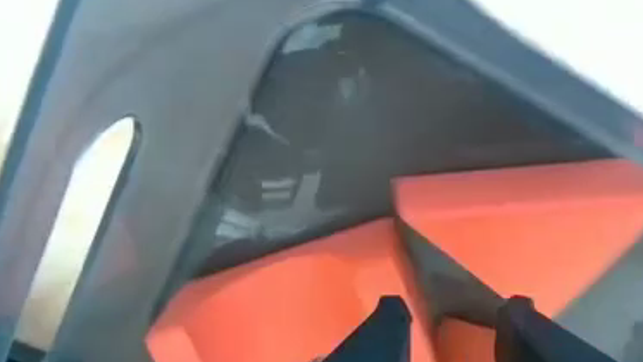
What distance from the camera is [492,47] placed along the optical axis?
5.25 inches

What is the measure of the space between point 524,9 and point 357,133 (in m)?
0.049

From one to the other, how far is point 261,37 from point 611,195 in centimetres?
8.7

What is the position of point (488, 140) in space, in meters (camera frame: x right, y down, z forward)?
(0.042, -0.010, 0.138)

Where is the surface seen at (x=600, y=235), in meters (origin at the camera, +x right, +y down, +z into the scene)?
(0.062, 0.012, 0.117)

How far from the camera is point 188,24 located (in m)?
0.134

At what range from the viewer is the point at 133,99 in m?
0.138

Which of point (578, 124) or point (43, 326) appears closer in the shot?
point (578, 124)

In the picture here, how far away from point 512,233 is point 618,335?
6.9cm

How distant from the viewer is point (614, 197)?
0.378 feet

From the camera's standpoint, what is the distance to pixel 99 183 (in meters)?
0.146

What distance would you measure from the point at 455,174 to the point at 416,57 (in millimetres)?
30

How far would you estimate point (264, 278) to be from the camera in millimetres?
134

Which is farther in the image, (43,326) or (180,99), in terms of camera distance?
(43,326)

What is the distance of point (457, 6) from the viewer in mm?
131

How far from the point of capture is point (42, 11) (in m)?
0.133

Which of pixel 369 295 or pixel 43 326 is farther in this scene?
pixel 43 326

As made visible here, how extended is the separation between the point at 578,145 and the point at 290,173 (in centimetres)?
7.4

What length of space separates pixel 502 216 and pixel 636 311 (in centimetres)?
7.1

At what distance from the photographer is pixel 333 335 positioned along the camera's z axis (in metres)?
0.133

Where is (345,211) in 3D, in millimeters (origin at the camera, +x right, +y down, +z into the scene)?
(7, 8, 144)
